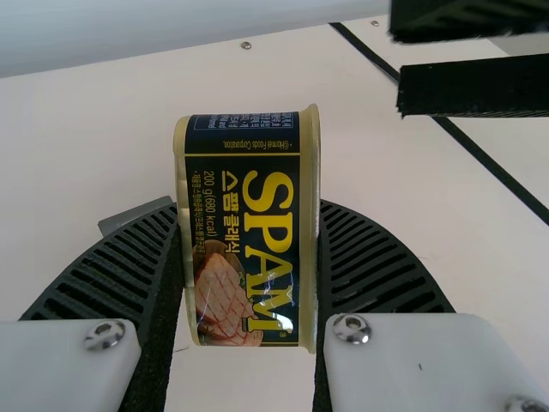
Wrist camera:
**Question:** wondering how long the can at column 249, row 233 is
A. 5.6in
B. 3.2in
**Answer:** B

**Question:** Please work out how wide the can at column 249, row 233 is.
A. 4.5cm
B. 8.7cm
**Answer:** A

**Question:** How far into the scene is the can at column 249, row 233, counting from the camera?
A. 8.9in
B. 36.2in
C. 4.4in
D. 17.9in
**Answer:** C

